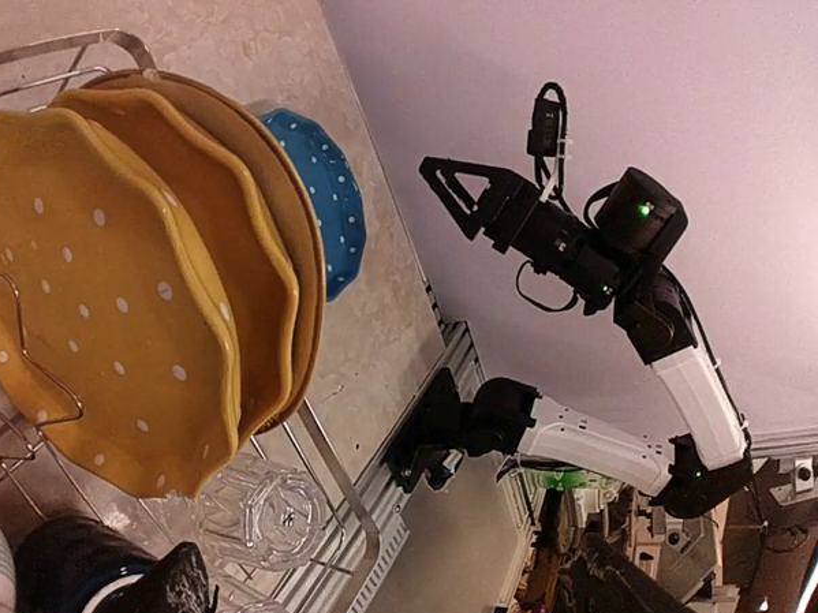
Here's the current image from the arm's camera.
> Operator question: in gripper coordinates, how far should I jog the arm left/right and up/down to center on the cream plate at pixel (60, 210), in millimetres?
Left 133 millimetres and up 58 millimetres
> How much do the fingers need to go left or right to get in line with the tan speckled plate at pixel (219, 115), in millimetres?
Left 63 millimetres
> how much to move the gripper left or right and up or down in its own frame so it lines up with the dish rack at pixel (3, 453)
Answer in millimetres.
Left 232 millimetres and down 80 millimetres
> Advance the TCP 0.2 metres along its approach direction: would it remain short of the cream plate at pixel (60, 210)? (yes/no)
No
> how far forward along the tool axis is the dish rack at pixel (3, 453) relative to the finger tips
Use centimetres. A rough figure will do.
11 centimetres
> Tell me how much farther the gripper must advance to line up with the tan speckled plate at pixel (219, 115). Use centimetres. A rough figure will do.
12 centimetres
